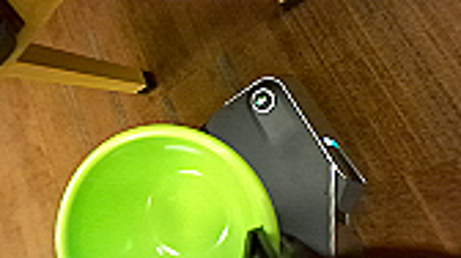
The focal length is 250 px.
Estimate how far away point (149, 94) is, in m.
1.125
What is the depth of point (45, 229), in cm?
163.3
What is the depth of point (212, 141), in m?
0.142
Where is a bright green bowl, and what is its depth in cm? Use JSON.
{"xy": [166, 198], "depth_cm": 16.0}
